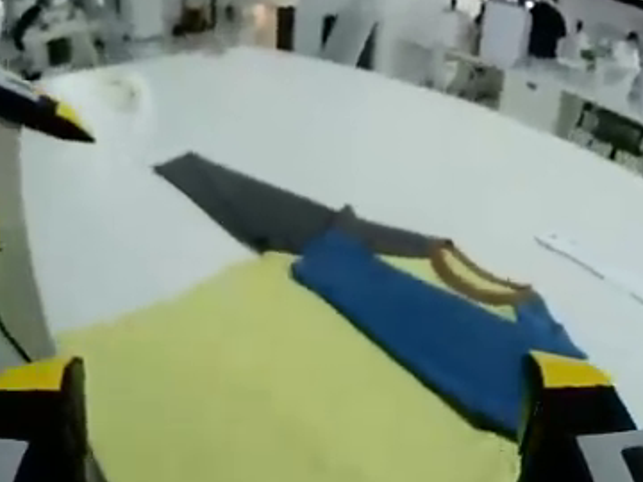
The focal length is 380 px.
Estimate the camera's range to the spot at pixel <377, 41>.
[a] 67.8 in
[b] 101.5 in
[b] 101.5 in

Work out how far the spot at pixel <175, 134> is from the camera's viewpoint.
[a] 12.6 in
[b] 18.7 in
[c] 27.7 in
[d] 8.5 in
[c] 27.7 in

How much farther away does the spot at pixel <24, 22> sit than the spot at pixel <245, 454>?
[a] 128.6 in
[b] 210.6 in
[a] 128.6 in

